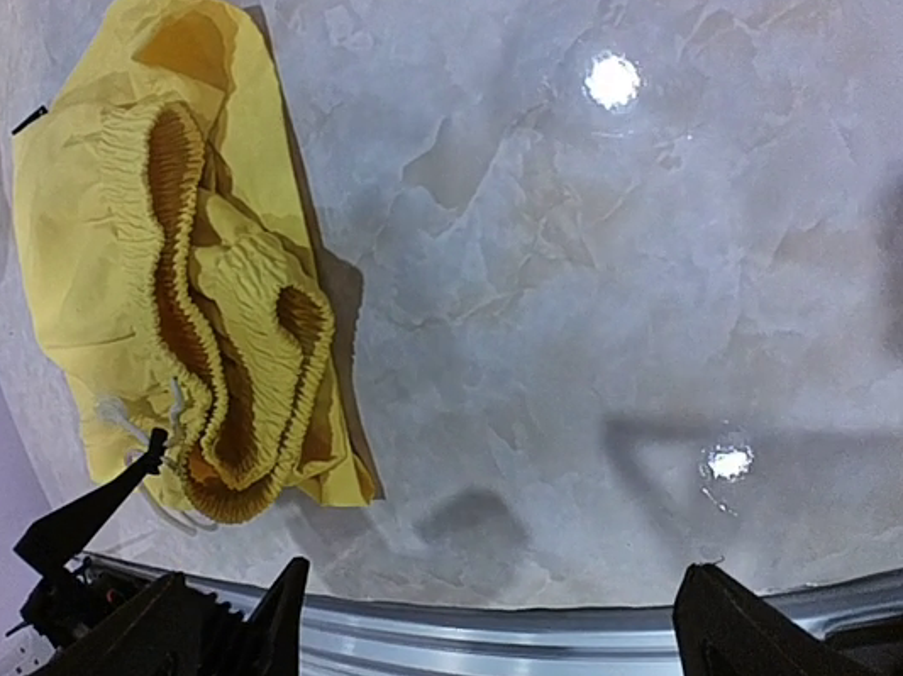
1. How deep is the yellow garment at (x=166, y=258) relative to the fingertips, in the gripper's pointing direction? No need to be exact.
180mm
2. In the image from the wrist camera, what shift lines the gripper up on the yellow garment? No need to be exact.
left 125mm / up 5mm
